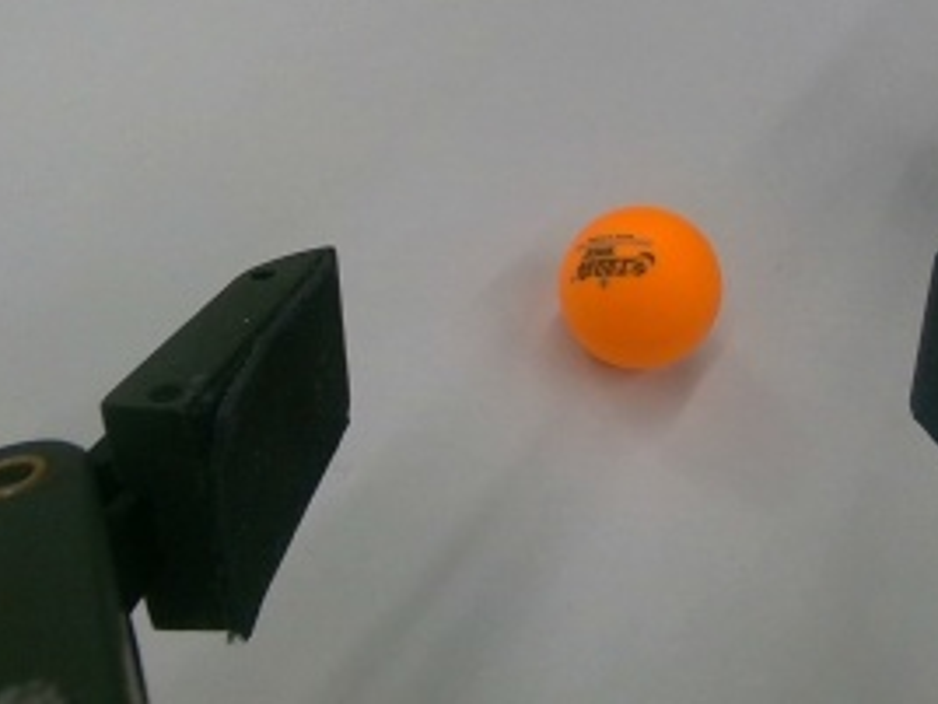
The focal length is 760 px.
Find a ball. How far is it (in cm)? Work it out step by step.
Pixel: (645, 288)
Endpoints: (640, 204), (640, 369)
Size in the image = 369 - 204 = 165 px
Real size ≈ 3.9 cm
Depth = focal length * real size / size in the image = 760 * 3.9 / 165 = 18.0 cm
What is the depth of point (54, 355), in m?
0.17
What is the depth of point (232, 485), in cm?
7.1
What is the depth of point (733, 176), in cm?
25.4
